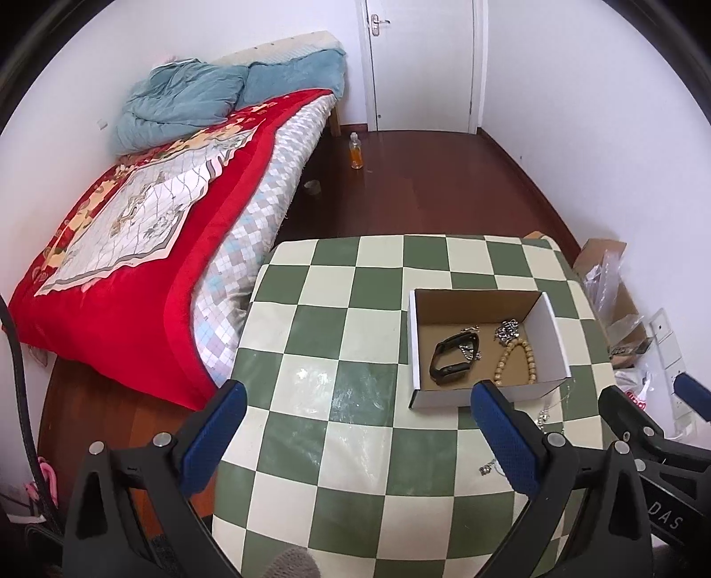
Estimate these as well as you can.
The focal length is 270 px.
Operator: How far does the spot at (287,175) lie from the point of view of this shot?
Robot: 68 cm
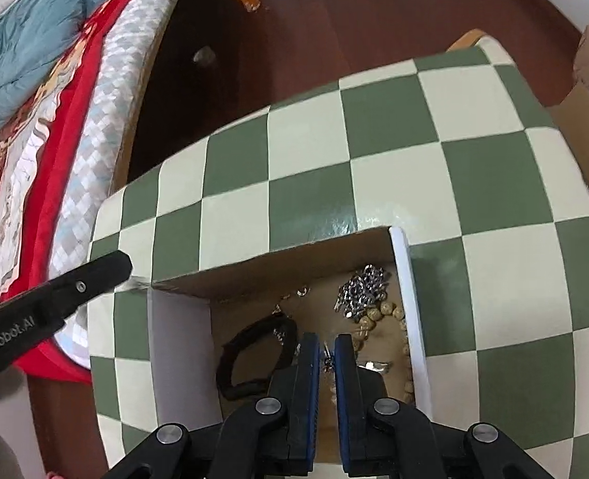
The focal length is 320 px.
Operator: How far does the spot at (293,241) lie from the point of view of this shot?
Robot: 26 cm
